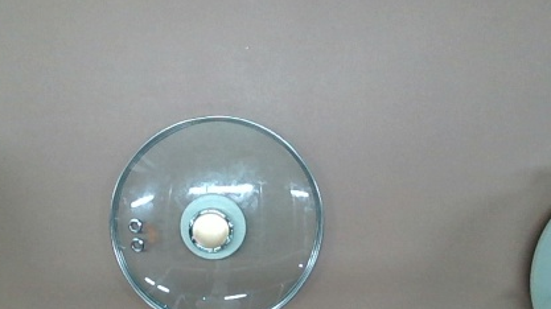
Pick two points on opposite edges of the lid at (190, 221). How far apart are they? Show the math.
Actual span ~ 23.8 cm
Opposite edges: (111, 221), (321, 221)
Span in the image = 321 - 111 = 210 px
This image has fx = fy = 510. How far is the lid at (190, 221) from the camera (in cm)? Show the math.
Depth = focal length * actual span / span in the image = 510 * 23.8 / 210 = 57.8 cm
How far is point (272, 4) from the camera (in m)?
0.567
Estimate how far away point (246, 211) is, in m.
0.580
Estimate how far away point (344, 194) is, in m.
0.577
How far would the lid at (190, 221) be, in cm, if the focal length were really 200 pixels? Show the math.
Depth = focal length * actual span / span in the image = 200 * 23.8 / 210 = 22.7 cm
